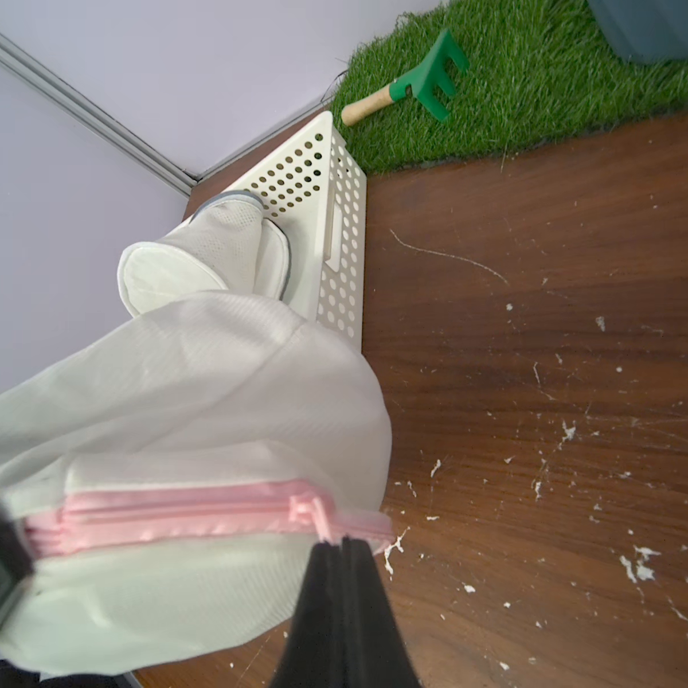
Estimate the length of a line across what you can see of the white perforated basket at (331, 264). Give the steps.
Physical size ~ 19.8 cm
Edge pixels: (279, 148), (362, 314)
Size in the image = sqrt((362 - 279)**2 + (314 - 148)**2) = 186 px
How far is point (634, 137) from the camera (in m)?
0.27
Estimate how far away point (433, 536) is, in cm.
26.7
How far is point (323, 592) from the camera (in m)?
0.07
